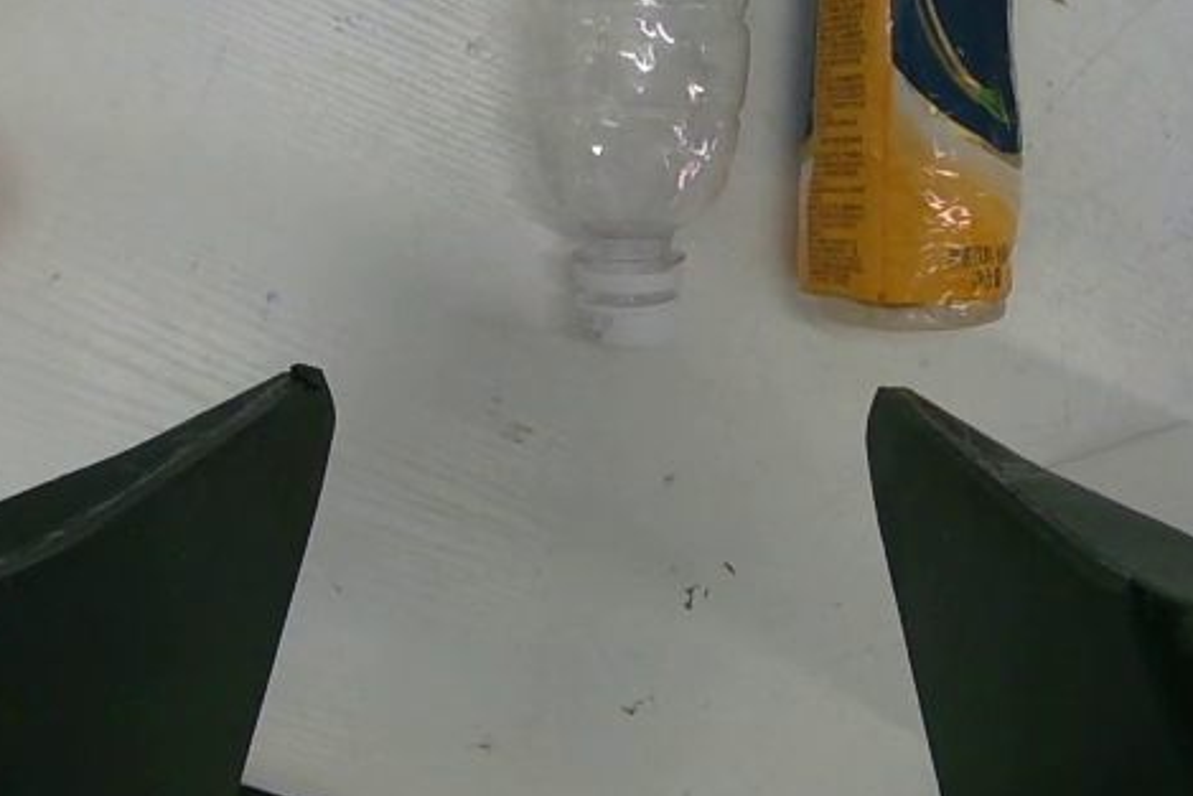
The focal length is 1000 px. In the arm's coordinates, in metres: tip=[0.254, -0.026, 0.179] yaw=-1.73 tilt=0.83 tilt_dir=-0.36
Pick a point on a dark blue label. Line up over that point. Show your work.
Dark blue label: pixel (914, 1)
Where the gripper would land: (501, 301)
Gap right in the picture ≈ 0.107 m
Gap up in the picture ≈ 0.086 m
Picture right, in the arm's axes = (cos(yaw), sin(yaw)) = (cos(-1.73), sin(-1.73)) = (-0.159, -0.987)
Picture up, in the arm's axes = (-sin(yaw), cos(yaw)) = (0.987, -0.159)
Move = gap right × picture right + gap up × picture up = 0.107 × (-0.159, -0.987) + 0.086 × (0.987, -0.159) = (0.068, -0.119) m
New position = tip + move = (0.254, -0.026) + (0.068, -0.119) = (0.322, -0.145) m
Distance to move = √(0.068² + (-0.119)²) = 0.137 m
Already lined up (within 0.02 m)? 0.137 ≥ 0.02, so no
